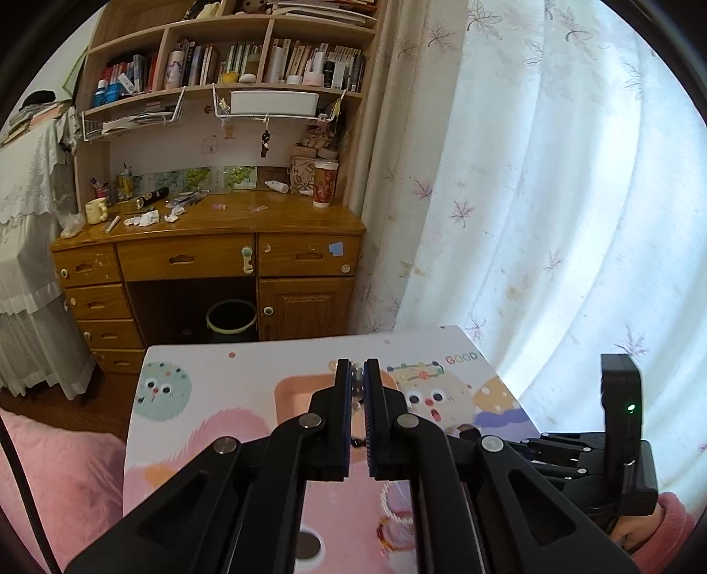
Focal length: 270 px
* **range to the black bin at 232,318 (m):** 1.18
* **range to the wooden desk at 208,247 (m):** 0.74
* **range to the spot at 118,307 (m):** 0.72
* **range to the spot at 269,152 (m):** 1.08
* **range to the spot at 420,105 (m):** 0.51
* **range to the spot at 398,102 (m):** 0.66
